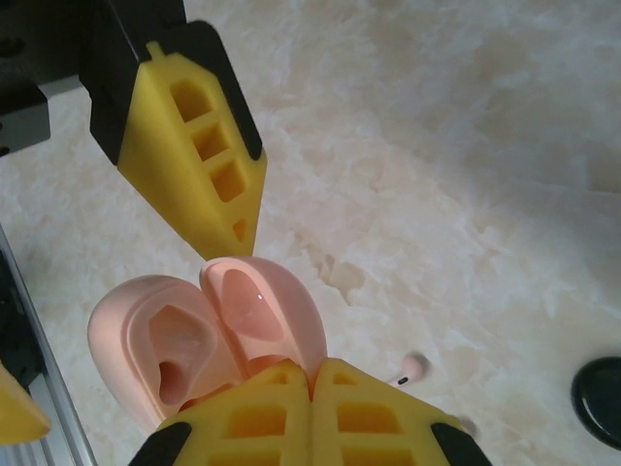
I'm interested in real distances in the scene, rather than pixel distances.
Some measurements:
distance the spot at 54,413 and the spot at 54,427
Answer:
0.5in.
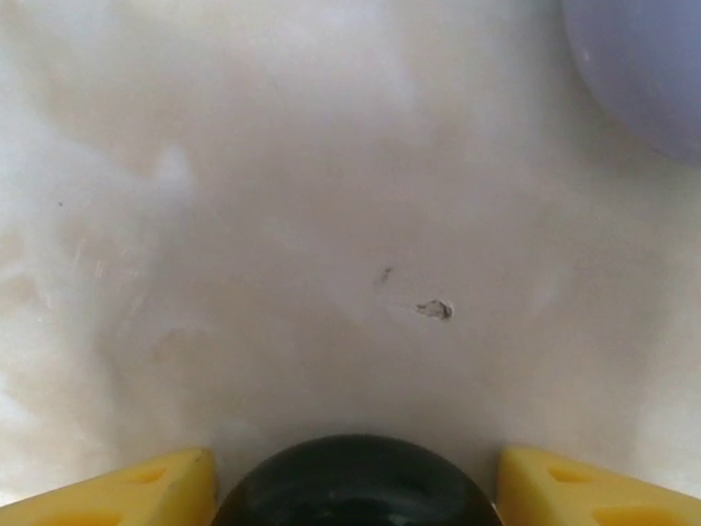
distance the spot at 172,123 and the spot at 641,152
Answer:
2.6in.
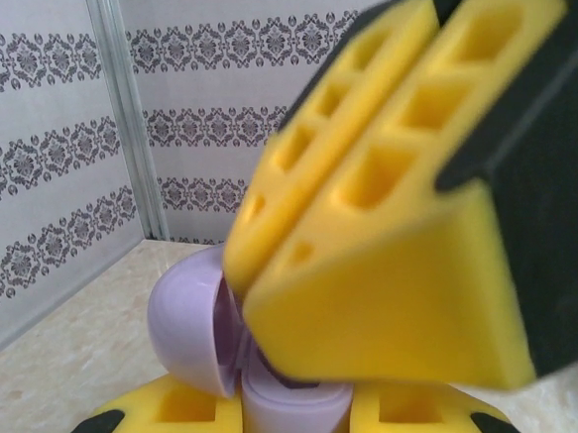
distance the spot at 82,230 and the spot at 218,145
Answer:
11.0in.
